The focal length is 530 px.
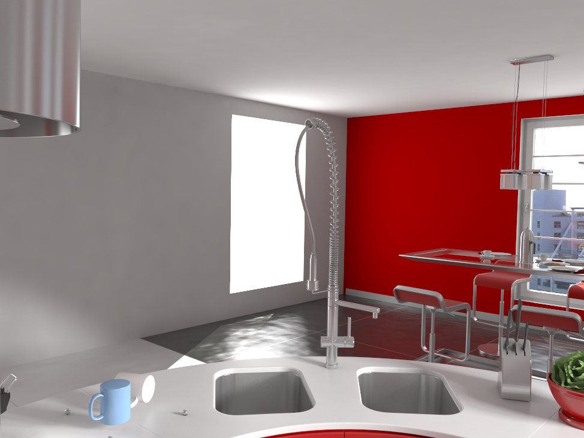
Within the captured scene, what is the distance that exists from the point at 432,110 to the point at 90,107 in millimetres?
4156

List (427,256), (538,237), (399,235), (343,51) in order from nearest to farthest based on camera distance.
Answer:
1. (343,51)
2. (427,256)
3. (538,237)
4. (399,235)

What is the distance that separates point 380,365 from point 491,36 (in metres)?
2.57

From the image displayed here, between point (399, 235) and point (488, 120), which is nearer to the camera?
point (488, 120)

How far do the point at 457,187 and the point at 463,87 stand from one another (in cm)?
162

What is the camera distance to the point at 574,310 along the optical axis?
576 centimetres

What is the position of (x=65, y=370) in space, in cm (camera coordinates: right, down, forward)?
(-189, 127, 446)

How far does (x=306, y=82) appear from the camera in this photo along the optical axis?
17.3 ft

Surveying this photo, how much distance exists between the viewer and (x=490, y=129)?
6328 mm

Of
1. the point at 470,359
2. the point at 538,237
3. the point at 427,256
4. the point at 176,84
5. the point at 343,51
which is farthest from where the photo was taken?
the point at 538,237

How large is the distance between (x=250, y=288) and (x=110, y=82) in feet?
9.59

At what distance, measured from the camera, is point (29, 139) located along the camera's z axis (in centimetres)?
455

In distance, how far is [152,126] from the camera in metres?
5.42

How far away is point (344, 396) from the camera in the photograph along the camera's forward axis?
172 cm

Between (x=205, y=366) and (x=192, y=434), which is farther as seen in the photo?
(x=205, y=366)

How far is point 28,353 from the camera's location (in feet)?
15.2

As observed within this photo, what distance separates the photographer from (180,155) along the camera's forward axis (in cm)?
569

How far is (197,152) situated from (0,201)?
2066 mm

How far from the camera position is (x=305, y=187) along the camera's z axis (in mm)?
7176

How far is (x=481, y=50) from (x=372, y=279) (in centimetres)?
421

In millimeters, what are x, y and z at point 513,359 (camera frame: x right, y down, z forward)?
(721, 458, 1723)

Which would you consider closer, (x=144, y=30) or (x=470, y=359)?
(x=144, y=30)

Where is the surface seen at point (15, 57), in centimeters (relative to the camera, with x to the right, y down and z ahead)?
(-39, -23, 76)
